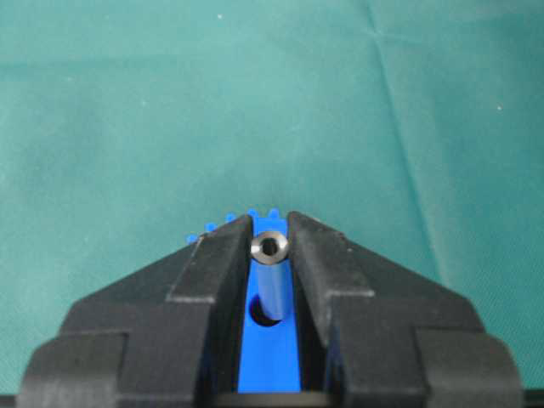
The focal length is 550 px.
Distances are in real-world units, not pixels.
Straight-line distance, the spot at pixel (84, 184) to the spot at pixel (82, 212): 0.011 m.
The camera depth at the spot at pixel (82, 212) is 0.218 m.
Seen from the camera, the spot at pixel (84, 184) lies at a depth of 0.220 m.
The camera is separated from the spot at pixel (87, 127) by 0.226 m.
The camera is separated from the spot at pixel (260, 138) by 0.223 m.
From the lens, the spot at pixel (196, 86) is about 0.230 m away.
The range from the camera to the spot at pixel (405, 247) is 0.209 m.
